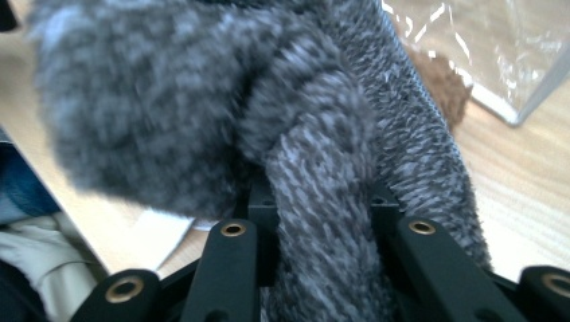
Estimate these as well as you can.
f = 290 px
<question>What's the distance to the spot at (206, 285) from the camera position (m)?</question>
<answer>about 0.053 metres</answer>
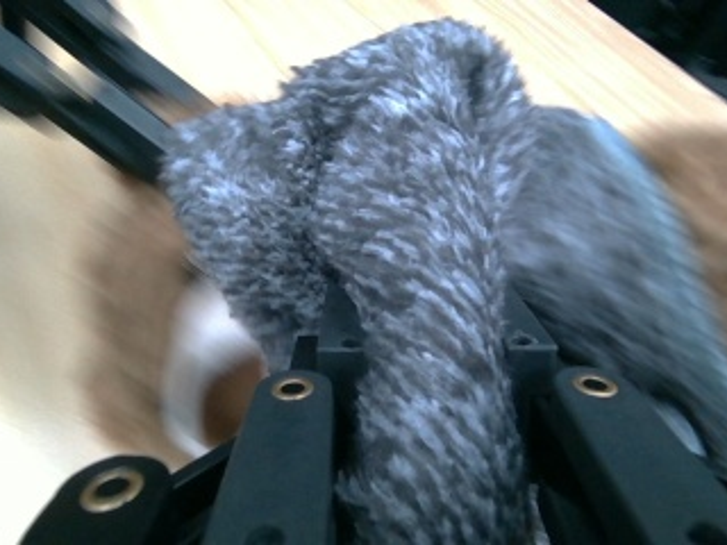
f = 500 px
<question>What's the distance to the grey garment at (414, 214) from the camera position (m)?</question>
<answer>about 0.085 metres</answer>
